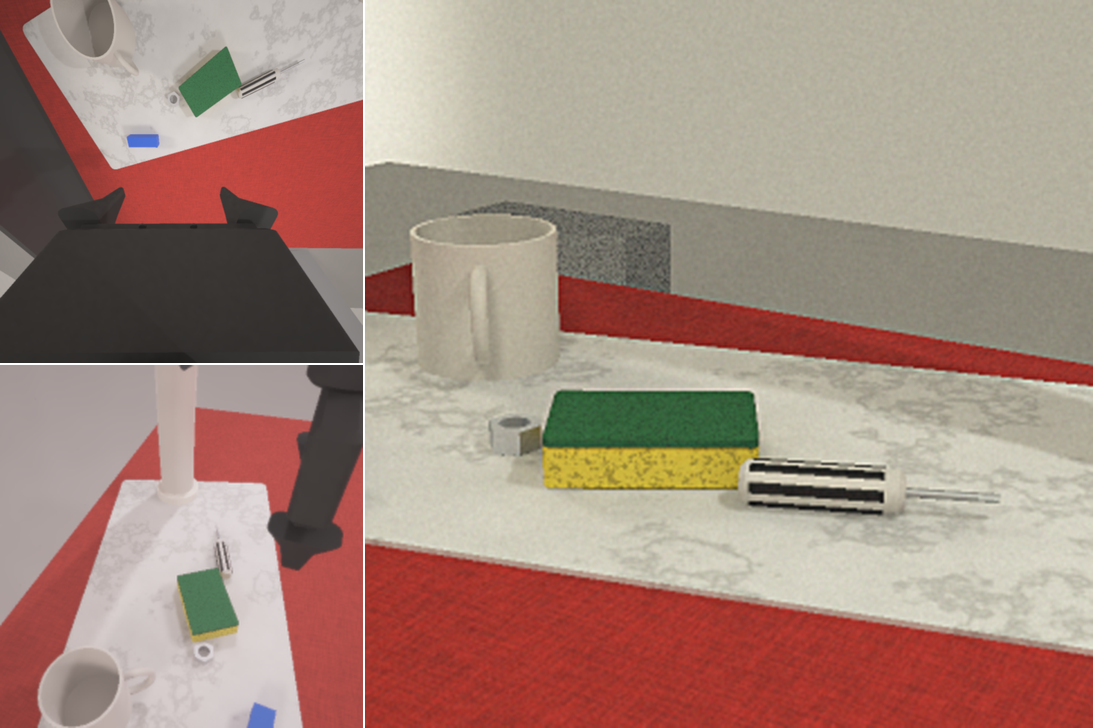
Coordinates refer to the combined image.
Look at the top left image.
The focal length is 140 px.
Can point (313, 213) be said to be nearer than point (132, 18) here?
No

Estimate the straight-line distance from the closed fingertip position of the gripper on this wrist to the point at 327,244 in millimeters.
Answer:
796

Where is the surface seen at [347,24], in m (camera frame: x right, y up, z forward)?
(0.288, 0.273, 0.242)

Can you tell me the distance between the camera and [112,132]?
1.210ft

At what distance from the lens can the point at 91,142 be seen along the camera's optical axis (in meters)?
0.39

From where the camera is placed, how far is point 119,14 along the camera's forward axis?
20.5cm

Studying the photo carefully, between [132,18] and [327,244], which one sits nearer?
[132,18]

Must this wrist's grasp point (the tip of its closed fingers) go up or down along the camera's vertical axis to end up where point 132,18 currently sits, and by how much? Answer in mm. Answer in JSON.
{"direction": "up", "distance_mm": 307}

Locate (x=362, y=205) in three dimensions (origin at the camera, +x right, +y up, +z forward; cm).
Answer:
(59.4, -8.0, 45.7)

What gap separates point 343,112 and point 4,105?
0.82 meters

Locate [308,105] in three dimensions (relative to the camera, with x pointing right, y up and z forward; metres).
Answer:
(0.284, 0.170, 0.310)

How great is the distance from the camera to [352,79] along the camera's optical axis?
28.1cm

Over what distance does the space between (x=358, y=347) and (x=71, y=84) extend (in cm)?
283.1

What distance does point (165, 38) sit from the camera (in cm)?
26.4

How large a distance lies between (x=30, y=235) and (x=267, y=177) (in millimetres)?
715

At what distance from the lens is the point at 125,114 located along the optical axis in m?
0.34

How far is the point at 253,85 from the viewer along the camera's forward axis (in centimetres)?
27.9

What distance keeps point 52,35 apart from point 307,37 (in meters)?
0.48

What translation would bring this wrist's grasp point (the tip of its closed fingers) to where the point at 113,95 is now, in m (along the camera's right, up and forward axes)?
(-0.147, 0.210, 0.180)

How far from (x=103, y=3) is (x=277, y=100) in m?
0.38

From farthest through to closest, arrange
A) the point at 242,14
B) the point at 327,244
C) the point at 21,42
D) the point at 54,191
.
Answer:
1. the point at 327,244
2. the point at 54,191
3. the point at 21,42
4. the point at 242,14

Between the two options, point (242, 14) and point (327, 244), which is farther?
point (327, 244)

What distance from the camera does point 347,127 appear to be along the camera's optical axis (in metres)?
0.33

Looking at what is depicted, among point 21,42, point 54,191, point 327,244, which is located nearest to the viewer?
point 21,42

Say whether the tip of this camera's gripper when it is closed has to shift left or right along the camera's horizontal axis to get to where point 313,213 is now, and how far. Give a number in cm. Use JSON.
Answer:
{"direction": "right", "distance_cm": 47.4}

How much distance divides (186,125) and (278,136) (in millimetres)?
234

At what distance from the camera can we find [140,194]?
48.5 cm
